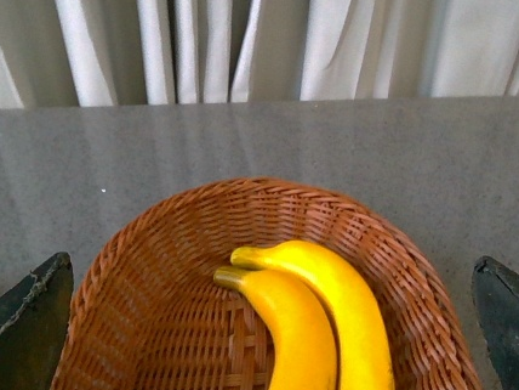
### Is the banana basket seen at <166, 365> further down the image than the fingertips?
Yes.

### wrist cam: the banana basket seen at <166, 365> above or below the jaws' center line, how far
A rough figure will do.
Target offset 22 cm down.

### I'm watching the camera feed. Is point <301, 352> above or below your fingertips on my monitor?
Point <301, 352> appears below the fingertips in the picture.

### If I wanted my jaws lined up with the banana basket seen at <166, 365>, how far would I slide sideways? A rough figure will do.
Looks like 5 cm to the left.

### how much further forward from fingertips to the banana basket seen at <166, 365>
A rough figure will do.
Around 14 cm to go.

